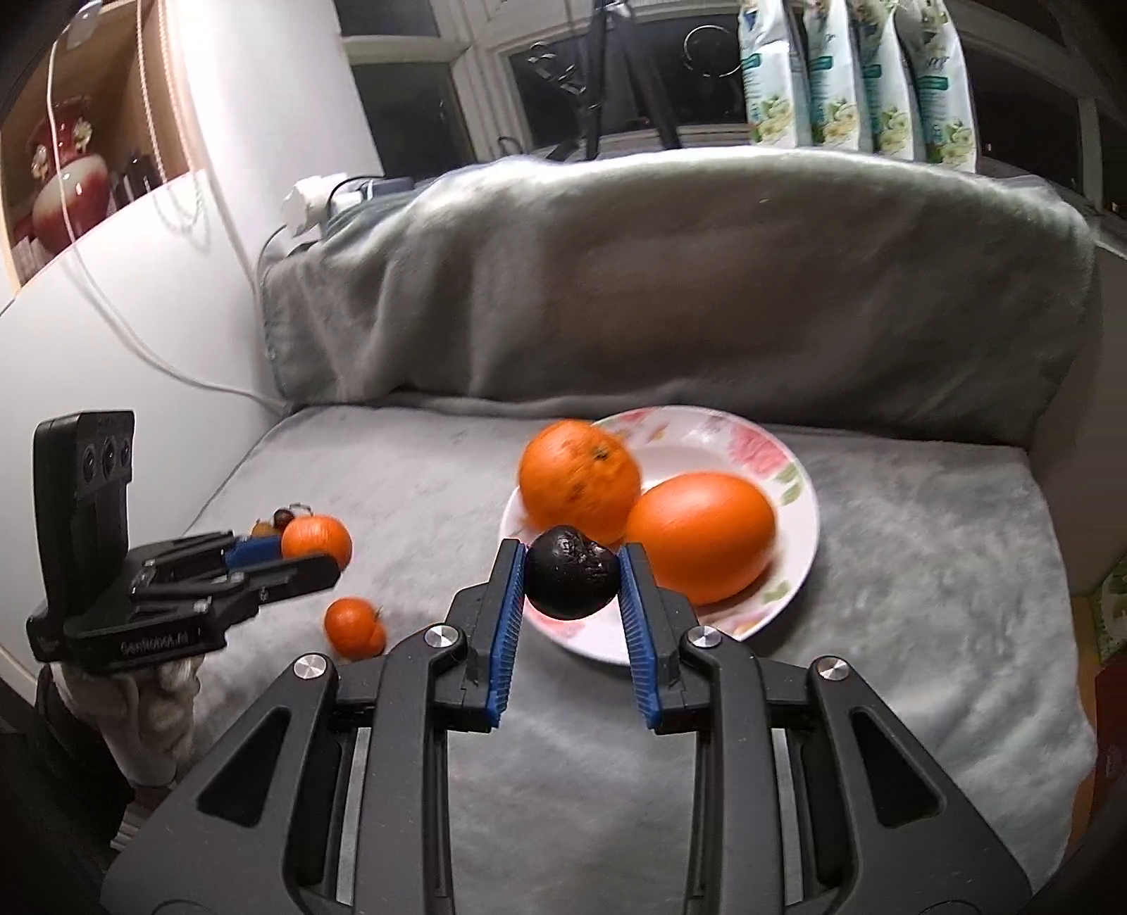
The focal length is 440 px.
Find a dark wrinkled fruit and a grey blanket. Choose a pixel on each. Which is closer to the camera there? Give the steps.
Dark wrinkled fruit: at (573, 576), depth ≈ 10.9 cm
Grey blanket: at (808, 287), depth ≈ 22.8 cm
Depths: 10.9 < 22.8
Closer: dark wrinkled fruit
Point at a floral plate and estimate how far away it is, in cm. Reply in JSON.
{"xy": [667, 440], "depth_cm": 28.7}
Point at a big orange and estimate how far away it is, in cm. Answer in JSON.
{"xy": [706, 528], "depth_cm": 17.8}
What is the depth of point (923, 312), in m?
0.197
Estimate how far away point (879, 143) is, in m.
0.256
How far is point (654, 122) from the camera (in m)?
0.266
